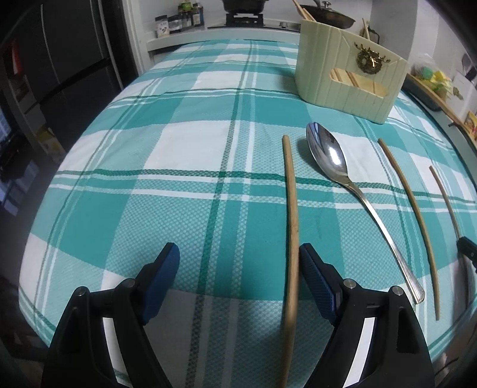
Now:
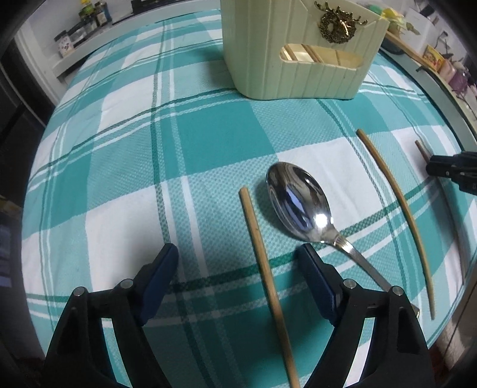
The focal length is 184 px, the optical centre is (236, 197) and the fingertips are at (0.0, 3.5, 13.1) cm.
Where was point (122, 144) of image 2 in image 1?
[209, 99]
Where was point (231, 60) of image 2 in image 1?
[299, 78]
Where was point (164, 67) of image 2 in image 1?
[249, 69]
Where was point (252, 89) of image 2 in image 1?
[309, 96]
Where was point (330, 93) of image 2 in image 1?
[363, 113]
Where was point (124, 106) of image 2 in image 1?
[215, 82]
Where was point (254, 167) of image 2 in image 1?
[299, 131]
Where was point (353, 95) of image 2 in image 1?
[382, 121]
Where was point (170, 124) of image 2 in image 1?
[250, 98]
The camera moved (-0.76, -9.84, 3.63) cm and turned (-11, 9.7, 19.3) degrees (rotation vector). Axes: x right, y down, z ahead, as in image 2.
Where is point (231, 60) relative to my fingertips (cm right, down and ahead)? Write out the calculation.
Same point in image 1: (299, 78)
Lens distortion: too large to triangulate
Depth by eye: about 15.7 cm
Right of the camera: about -0.6 cm
Down from the camera: about -14.6 cm
From the fingertips = (right, down, depth) - fingertips = (-0.6, -14.6, 15.7) - (0.0, 3.5, 13.1) = (-0.6, -18.1, 2.6) cm
Between the fingers? no
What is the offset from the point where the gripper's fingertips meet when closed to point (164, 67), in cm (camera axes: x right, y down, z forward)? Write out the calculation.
Same point in image 1: (249, 69)
Lens distortion: too large to triangulate
Depth by eye: about 20.3 cm
Right of the camera: about -10.6 cm
Down from the camera: about -18.9 cm
From the fingertips = (right, down, depth) - fingertips = (-10.6, -18.9, 20.3) - (0.0, 3.5, 13.1) = (-10.6, -22.4, 7.2) cm
Between the fingers? no
